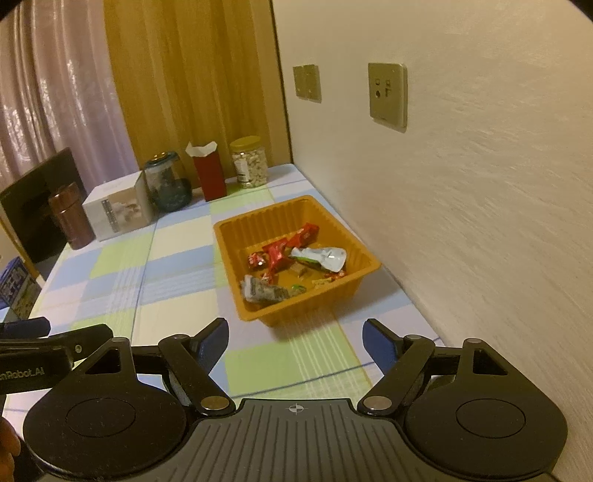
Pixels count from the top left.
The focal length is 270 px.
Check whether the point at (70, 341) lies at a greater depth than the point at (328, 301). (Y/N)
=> N
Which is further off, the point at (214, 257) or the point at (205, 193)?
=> The point at (205, 193) is the more distant one.
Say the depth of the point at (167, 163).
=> Its depth is about 69.3 centimeters.
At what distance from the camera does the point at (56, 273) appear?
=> That's 60.6 centimeters.
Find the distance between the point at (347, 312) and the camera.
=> It's 41.4 centimeters away.
